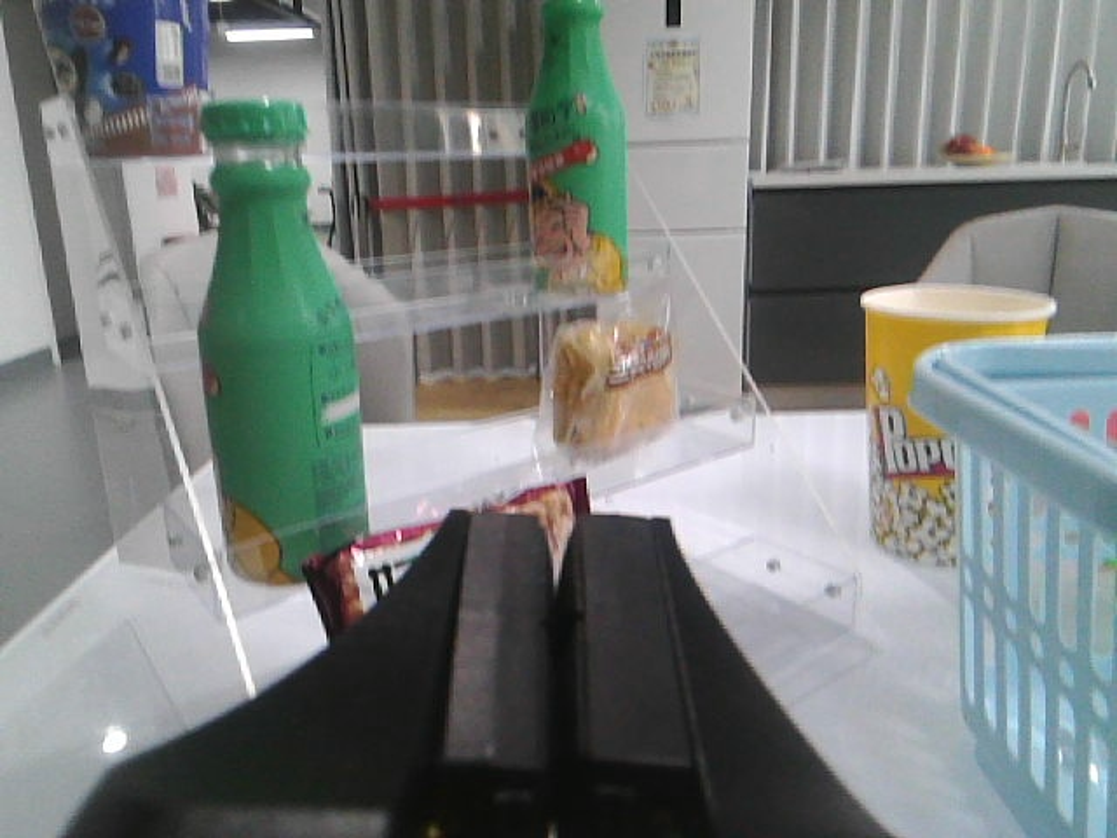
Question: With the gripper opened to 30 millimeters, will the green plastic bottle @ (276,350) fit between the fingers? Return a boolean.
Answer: False

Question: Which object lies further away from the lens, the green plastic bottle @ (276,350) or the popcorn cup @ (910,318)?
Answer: popcorn cup

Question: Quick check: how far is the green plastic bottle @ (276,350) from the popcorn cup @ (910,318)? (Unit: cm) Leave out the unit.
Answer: 39.9

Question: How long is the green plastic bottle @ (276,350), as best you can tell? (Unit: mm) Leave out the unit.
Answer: 194

